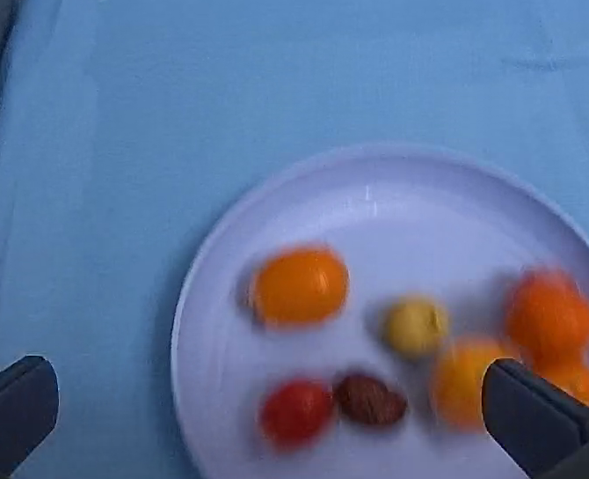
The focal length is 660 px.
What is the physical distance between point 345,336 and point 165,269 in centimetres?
8.7

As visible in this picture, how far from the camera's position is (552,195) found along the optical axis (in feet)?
1.076

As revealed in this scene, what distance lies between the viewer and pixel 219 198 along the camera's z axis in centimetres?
31.7

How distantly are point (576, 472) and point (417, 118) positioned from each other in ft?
0.958

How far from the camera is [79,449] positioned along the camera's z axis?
24.8cm

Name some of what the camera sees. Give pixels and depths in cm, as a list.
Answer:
- red tomato [295, 412]: 23.8 cm
- pale blue plate [381, 180]: 30.5 cm
- dark date [369, 400]: 24.8 cm

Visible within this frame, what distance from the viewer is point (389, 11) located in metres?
0.395

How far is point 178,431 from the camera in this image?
10.04 inches

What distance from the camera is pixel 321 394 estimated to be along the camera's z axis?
242 mm

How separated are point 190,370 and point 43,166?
5.49 inches

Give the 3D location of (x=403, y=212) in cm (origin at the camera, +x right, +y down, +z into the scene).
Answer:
(5.1, -1.2, 30.5)

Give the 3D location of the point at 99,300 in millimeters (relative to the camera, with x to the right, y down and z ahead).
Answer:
(-87, 28, 284)

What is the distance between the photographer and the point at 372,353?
0.896 ft

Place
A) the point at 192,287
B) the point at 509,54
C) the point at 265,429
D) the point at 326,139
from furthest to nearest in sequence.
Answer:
the point at 509,54, the point at 326,139, the point at 192,287, the point at 265,429

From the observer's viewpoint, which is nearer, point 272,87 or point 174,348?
point 174,348

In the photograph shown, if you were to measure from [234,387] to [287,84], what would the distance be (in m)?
0.180

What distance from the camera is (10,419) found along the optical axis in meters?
0.112
